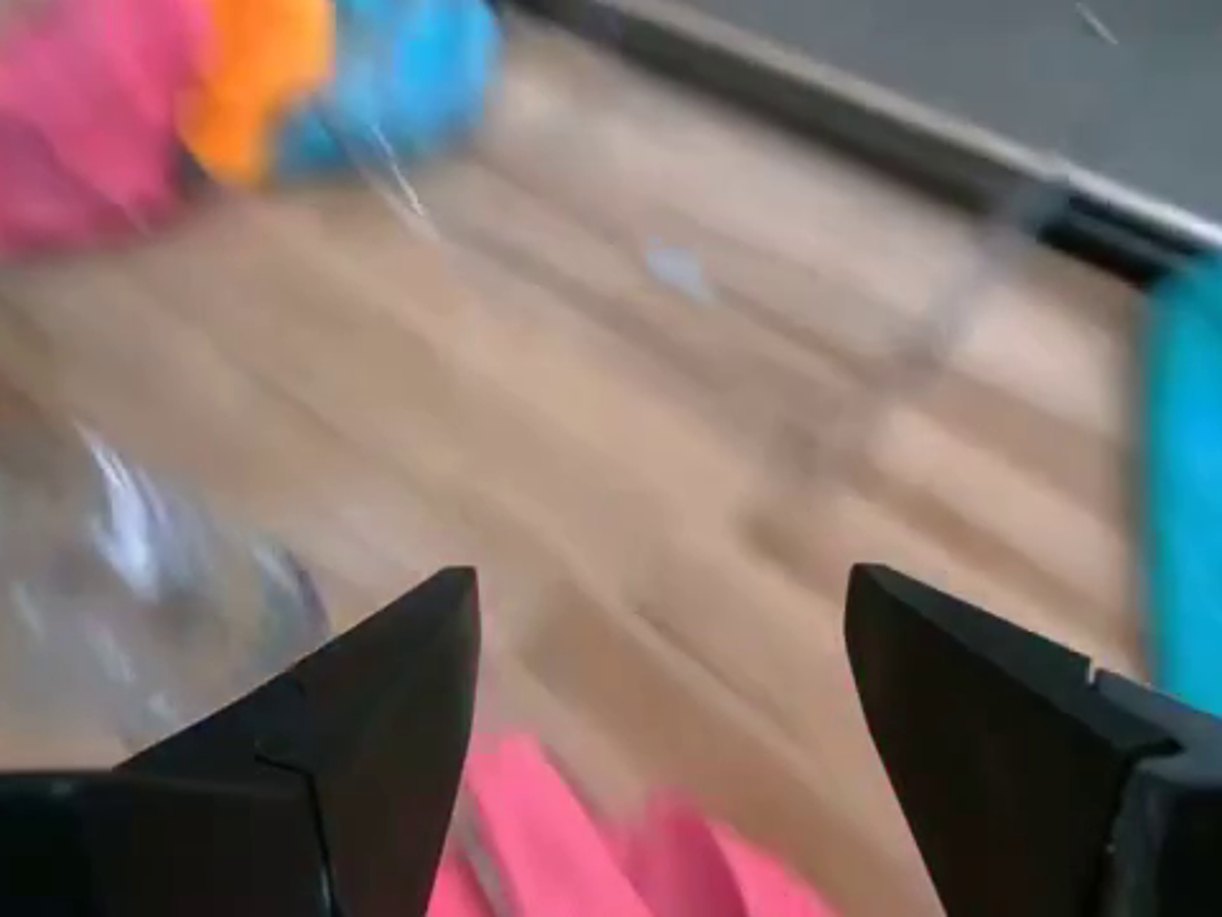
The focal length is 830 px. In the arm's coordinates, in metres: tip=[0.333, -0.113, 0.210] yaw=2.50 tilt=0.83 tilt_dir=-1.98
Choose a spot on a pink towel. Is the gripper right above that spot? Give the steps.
Pink towel: at (668, 867)
Where the gripper would land: (776, 761)
Offset right in the image: about -0.039 m
Offset up in the image: about -0.034 m
Image right, in the arm's axes = (cos(yaw), sin(yaw)) = (cos(2.50), sin(2.50)) = (-0.801, 0.598)
Image up, in the arm's axes = (-sin(yaw), cos(yaw)) = (-0.598, -0.801)
Move = offset right * image right + offset up * image up = -0.039 * (-0.801, 0.598) + (-0.034) * (-0.598, -0.801) = (0.052, 0.004) m
New position = tip + move = (0.333, -0.113) + (0.052, 0.004) = (0.385, -0.109) m
Distance to move = sqrt(0.052^2 + 0.004^2) = 0.052 m
Lined up (within 0.02 m)? 0.052 >= 0.02, so no
